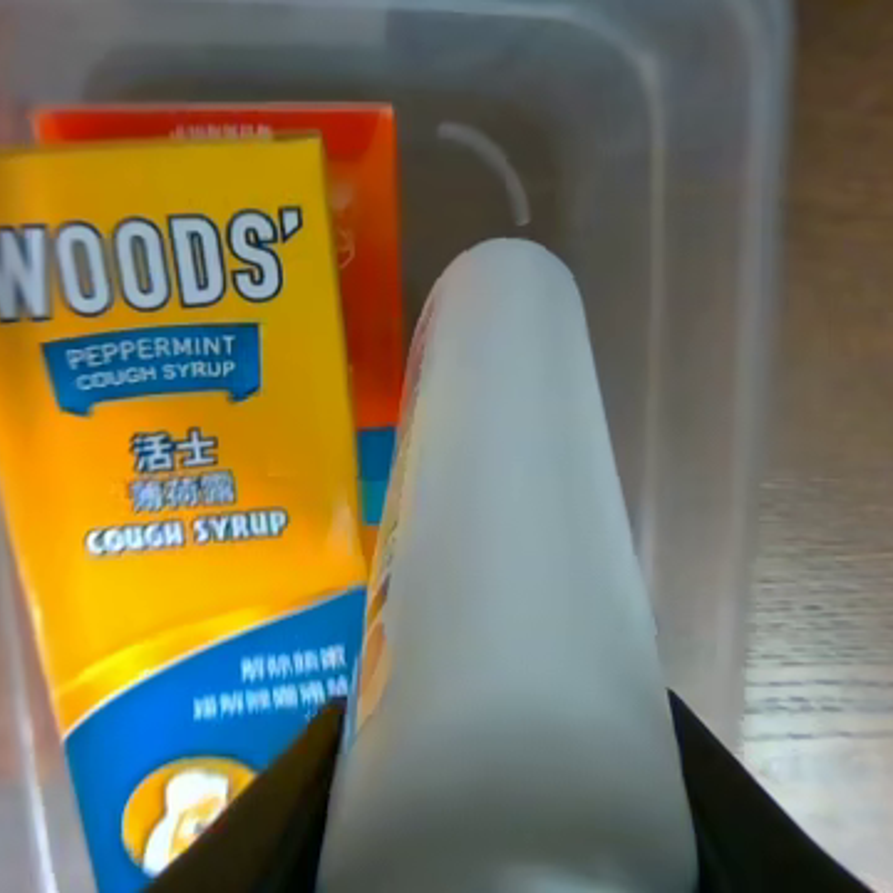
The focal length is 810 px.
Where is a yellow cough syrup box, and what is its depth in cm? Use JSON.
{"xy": [140, 251], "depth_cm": 11.9}
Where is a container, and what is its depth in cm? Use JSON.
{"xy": [591, 110], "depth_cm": 21.4}
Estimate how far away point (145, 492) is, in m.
0.128
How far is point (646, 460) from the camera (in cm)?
24.0
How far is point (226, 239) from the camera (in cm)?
12.0
